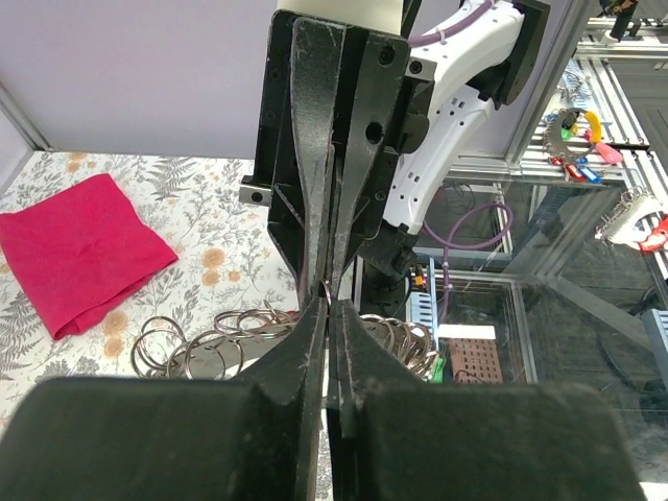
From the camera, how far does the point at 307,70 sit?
166mm

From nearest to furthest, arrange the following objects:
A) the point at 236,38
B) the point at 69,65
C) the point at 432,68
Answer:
the point at 432,68 < the point at 236,38 < the point at 69,65

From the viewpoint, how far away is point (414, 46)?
1.185 ft

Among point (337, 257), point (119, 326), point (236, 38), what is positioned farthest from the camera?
point (236, 38)

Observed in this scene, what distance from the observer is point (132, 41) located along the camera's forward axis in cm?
69.7

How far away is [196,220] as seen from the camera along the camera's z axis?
746 mm

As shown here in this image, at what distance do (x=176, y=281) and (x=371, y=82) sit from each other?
1.926ft

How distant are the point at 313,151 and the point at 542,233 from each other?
26.53 inches

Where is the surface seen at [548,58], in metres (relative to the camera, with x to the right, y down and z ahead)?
(0.338, -0.315, 0.641)

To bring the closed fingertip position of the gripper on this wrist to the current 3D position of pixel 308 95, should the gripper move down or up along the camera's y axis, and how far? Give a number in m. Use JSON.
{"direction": "up", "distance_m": 0.085}

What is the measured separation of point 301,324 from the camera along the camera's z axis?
11.3 cm

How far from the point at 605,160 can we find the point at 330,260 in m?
0.878

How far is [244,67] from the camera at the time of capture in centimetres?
72.3

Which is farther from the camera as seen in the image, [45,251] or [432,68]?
[45,251]

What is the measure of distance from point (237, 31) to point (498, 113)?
484 millimetres

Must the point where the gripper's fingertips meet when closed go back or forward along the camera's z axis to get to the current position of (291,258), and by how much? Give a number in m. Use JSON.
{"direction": "forward", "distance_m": 0.039}

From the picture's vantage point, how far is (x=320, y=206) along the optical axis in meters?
0.160

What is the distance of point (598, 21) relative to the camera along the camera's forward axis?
42.07 inches

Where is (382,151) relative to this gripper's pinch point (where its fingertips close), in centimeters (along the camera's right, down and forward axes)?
(2.7, -7.0, 5.2)

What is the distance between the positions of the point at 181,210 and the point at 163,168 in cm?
12.9

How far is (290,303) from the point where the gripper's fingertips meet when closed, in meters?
0.507

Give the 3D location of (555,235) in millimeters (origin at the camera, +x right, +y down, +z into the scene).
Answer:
(392, -37, 721)

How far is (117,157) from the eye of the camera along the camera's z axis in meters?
0.845

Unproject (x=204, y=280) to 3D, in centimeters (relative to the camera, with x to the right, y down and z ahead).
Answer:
(-22.0, 4.0, 67.4)

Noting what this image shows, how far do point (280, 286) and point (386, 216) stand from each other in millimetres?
226

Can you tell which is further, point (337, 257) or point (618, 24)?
point (618, 24)
